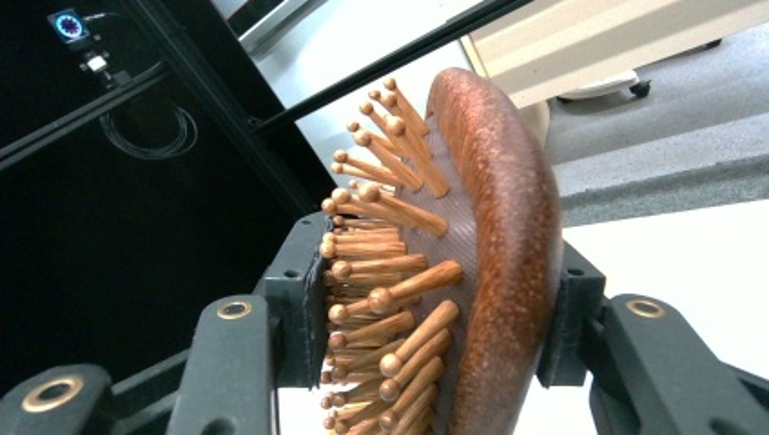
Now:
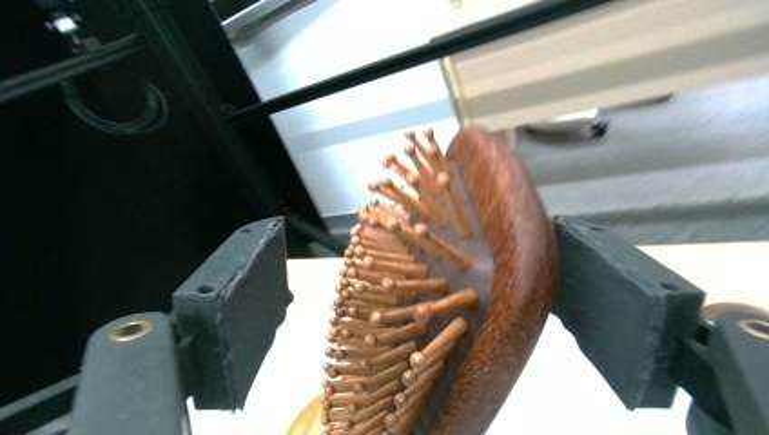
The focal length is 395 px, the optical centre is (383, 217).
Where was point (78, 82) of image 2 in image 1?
[114, 115]
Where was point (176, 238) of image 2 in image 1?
[221, 253]
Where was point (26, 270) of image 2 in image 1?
[89, 298]
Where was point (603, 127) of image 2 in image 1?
[644, 87]
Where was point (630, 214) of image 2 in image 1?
[686, 176]
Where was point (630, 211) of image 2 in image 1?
[685, 172]
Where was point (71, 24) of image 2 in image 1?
[102, 62]
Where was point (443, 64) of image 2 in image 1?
[463, 44]
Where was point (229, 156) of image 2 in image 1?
[261, 168]
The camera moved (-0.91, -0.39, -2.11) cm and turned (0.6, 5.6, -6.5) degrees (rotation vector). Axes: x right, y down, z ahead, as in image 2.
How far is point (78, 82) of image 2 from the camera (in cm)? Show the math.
In image 1: (114, 115)
Lens distortion: small
Without the rotation = (114, 115) rotated by (-0.6, -5.6, 6.5) degrees = (69, 78)
Shift in x = 69 - 78 = -9 px, too small to triangulate
Depth: about 112.6 cm
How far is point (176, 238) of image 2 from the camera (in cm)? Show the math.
In image 1: (221, 253)
Lens distortion: small
Without the rotation = (221, 253) rotated by (-0.6, -5.6, 6.5) degrees = (170, 237)
Shift in x = 170 - 176 = -6 px, too small to triangulate
Depth: about 133.0 cm
